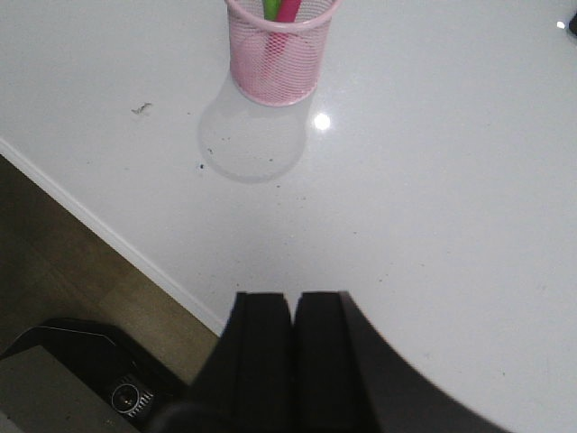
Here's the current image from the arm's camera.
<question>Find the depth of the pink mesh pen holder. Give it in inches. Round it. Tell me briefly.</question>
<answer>Measured from the camera, the pink mesh pen holder is 13 inches away.</answer>
